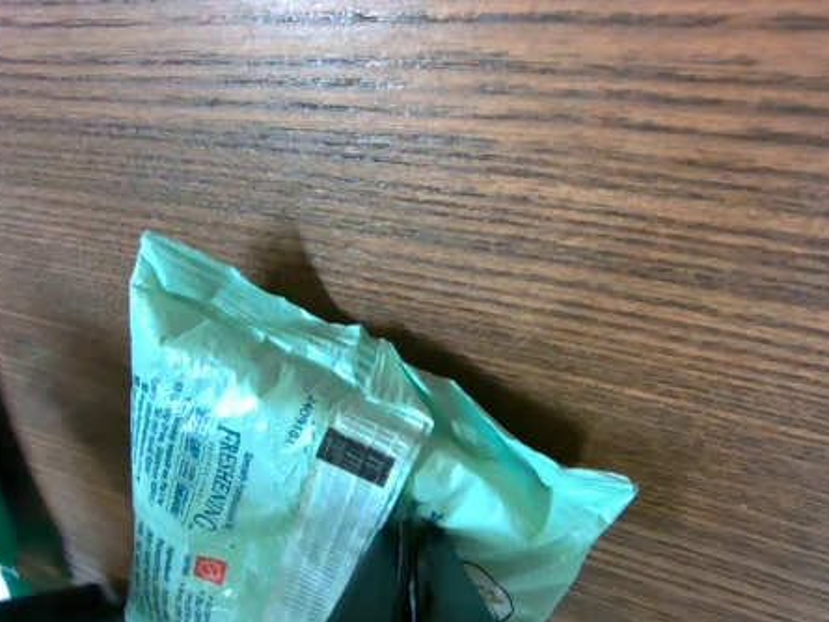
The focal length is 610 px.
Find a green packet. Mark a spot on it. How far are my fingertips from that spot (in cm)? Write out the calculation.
Where the fingertips would meet: pixel (411, 556), depth ≈ 9.5 cm
Green packet: pixel (304, 440), depth ≈ 8.7 cm
Forward = object depth - fingertip depth = 8.7 - 9.5 = -0.8 cm
Right of the fingertips ≈ -1.5 cm
Down from the fingertips ≈ -2.0 cm
Straight-line distance = √(forward² + right² + down²) = √((-0.8)² + (-1.5)² + (-2.0)²) = 2.6 cm
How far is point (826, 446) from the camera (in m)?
0.08
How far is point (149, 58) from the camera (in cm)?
9.9
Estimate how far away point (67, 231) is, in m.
0.12
